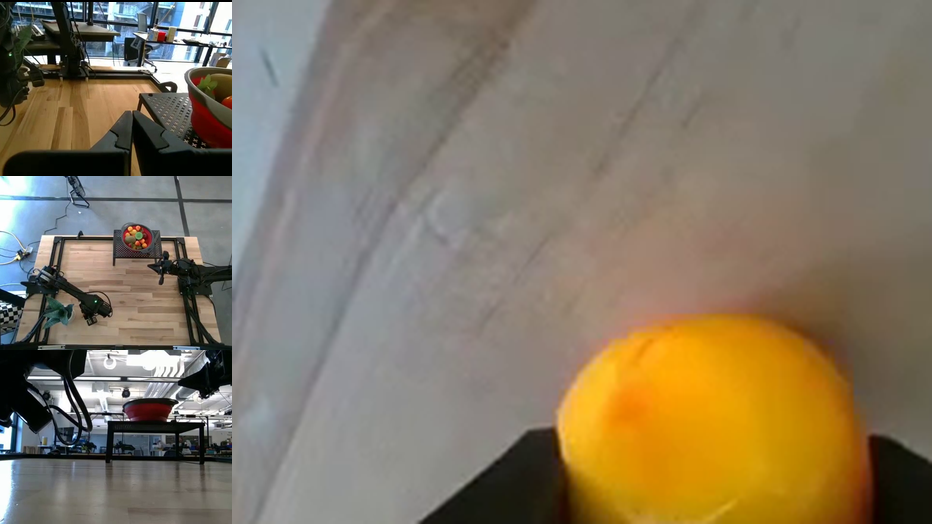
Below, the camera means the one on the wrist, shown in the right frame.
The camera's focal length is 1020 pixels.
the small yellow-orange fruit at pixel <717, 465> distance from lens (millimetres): 89
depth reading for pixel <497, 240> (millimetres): 102
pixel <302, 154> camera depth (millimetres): 96
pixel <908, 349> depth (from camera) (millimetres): 109
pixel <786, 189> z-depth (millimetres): 96
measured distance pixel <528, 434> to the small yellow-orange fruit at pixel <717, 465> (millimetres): 20
